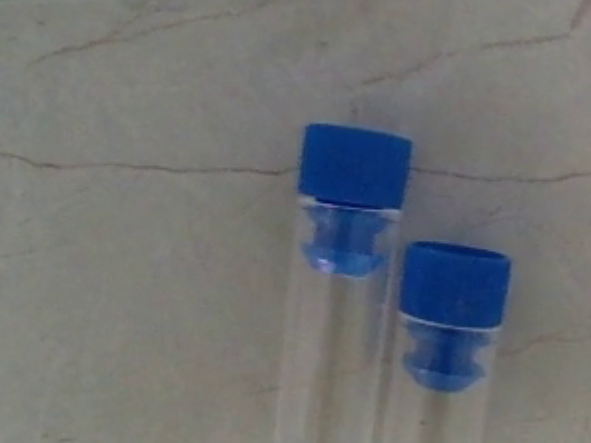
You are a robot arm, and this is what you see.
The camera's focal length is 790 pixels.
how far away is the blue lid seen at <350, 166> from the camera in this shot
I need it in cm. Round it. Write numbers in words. eleven centimetres
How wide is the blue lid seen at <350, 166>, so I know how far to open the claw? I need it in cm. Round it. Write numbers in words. one centimetre
